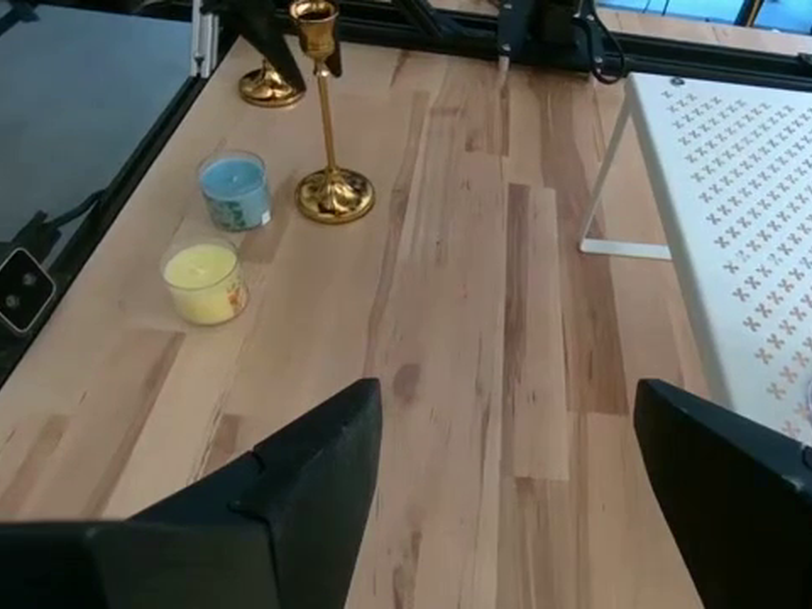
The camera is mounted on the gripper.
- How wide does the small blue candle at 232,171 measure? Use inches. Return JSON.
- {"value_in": 1.8}
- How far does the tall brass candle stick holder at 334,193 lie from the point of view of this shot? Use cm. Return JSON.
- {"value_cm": 46.2}
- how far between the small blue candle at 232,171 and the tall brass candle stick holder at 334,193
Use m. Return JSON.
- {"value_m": 0.080}
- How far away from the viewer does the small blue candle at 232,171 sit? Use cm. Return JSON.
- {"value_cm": 43.2}
